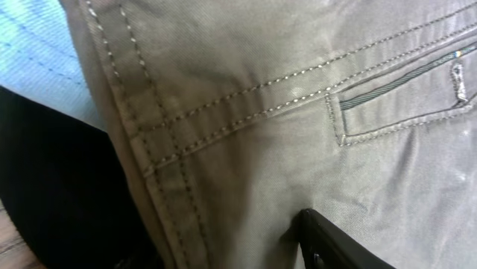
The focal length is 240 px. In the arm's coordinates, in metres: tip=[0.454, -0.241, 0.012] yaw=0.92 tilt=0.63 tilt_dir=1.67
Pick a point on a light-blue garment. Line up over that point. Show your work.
Light-blue garment: at (30, 45)
Where the gripper would land: (235, 222)
Error right in the picture ~ -0.063 m
Error up in the picture ~ 0.059 m
Picture right, in the arm's axes = (cos(yaw), sin(yaw)) = (cos(0.92), sin(0.92)) = (0.606, 0.796)
Picture up, in the arm's axes = (-sin(yaw), cos(yaw)) = (-0.796, 0.606)
Move = error right * picture right + error up * picture up = -0.063 * (0.606, 0.796) + 0.059 * (-0.796, 0.606) = (-0.085, -0.014) m
Target = tip + move = (0.454, -0.241) + (-0.085, -0.014) = (0.369, -0.255) m
Length of the move = sqrt((-0.085)**2 + (-0.014)**2) = 0.086 m
Lined up before moving (within 0.02 m)? 0.086 >= 0.02, so no
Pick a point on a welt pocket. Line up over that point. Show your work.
Welt pocket: at (403, 94)
Where the gripper would land: (235, 222)
Error right in the picture ~ 0.059 m
Error up in the picture ~ 0.051 m
Picture right, in the arm's axes = (cos(yaw), sin(yaw)) = (cos(0.92), sin(0.92)) = (0.606, 0.796)
Picture up, in the arm's axes = (-sin(yaw), cos(yaw)) = (-0.796, 0.606)
Move = error right * picture right + error up * picture up = 0.059 * (0.606, 0.796) + 0.051 * (-0.796, 0.606) = (-0.005, 0.078) m
Target = tip + move = (0.454, -0.241) + (-0.005, 0.078) = (0.449, -0.163) m
Length of the move = sqrt((-0.005)**2 + 0.078**2) = 0.078 m
Lined up before moving (within 0.02 m)? 0.078 >= 0.02, so no
